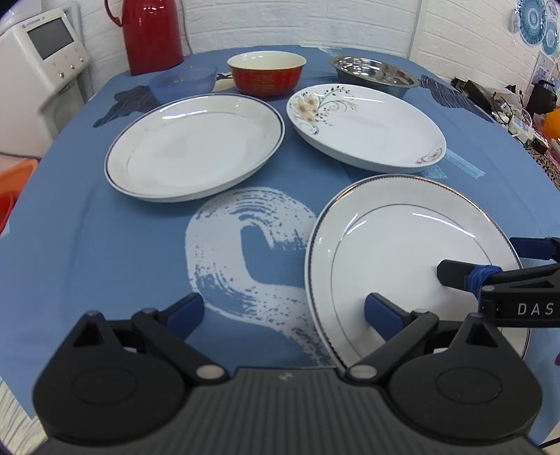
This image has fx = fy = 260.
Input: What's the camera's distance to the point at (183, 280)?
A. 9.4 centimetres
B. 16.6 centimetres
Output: B.
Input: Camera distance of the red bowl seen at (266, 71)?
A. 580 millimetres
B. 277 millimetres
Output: B.
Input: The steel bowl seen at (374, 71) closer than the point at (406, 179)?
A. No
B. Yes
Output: A.
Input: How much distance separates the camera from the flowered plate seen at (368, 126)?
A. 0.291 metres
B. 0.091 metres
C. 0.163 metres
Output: A.
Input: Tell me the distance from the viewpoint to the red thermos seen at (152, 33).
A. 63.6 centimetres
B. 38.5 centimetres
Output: B.
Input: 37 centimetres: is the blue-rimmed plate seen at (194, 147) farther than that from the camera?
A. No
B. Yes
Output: A.
